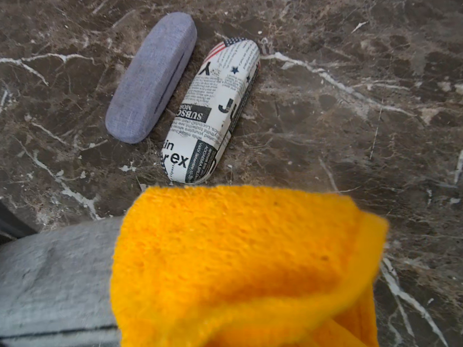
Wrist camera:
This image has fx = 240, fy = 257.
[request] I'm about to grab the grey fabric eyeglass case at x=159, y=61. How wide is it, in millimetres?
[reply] 61
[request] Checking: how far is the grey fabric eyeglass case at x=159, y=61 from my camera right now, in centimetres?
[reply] 27.3
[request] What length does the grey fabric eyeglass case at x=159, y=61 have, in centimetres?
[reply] 15.7
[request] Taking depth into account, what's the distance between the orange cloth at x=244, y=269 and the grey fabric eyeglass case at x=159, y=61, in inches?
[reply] 10.5
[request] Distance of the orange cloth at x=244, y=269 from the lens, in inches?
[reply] 2.8
